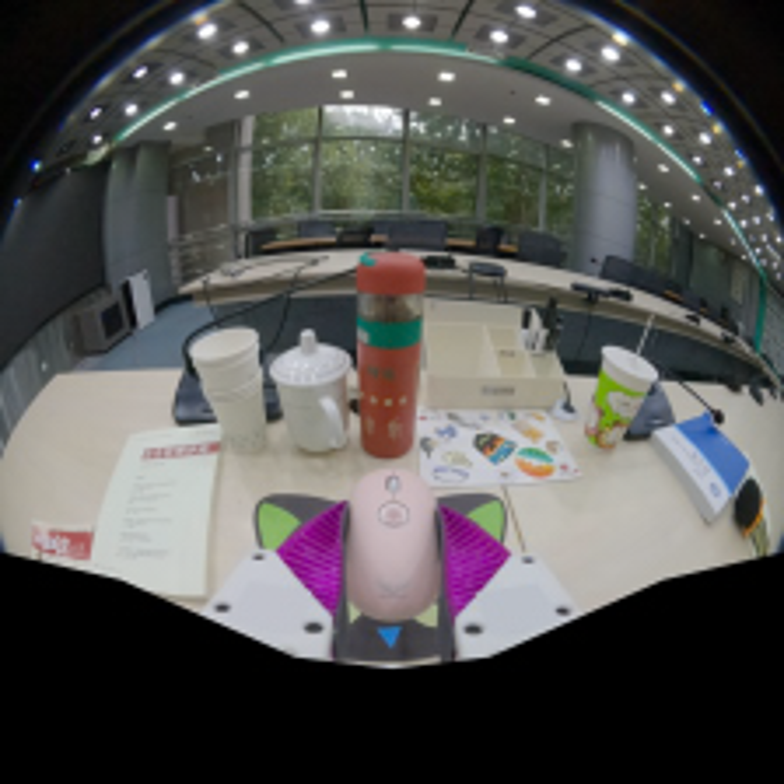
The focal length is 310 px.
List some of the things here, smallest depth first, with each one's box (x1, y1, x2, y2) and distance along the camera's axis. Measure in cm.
red thermos bottle: [357, 252, 427, 458], 25.7 cm
white paper cup: [189, 329, 259, 392], 27.3 cm
green drink cup: [584, 346, 658, 452], 29.2 cm
white lidded mug: [270, 329, 350, 452], 29.5 cm
white paper cup: [206, 378, 266, 455], 31.9 cm
sticker sheet: [416, 410, 581, 486], 37.3 cm
beige storage box: [424, 298, 564, 410], 45.7 cm

